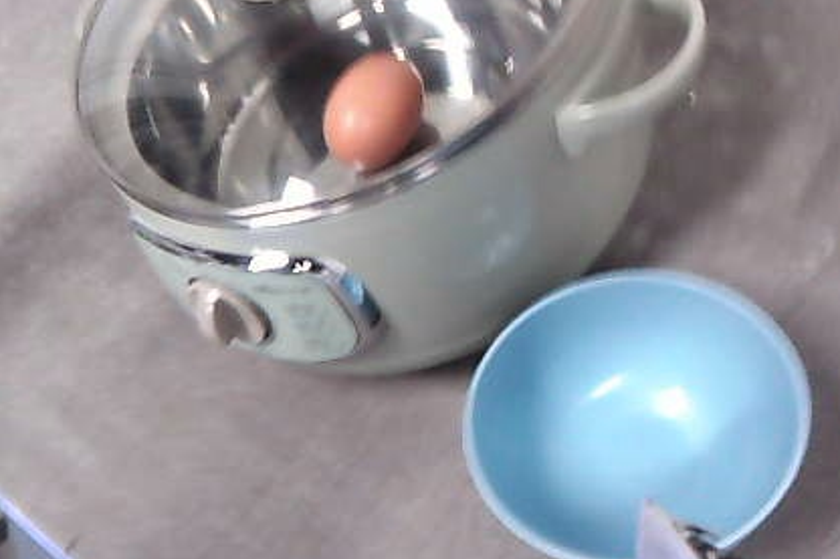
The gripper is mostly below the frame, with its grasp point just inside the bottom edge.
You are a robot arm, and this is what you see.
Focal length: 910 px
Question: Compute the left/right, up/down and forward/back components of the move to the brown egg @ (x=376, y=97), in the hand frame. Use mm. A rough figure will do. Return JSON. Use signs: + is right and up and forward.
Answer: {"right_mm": 19, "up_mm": 36, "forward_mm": 319}

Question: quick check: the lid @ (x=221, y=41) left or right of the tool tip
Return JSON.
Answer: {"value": "left"}

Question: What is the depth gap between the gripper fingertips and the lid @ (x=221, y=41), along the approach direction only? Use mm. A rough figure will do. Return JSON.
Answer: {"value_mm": 383}

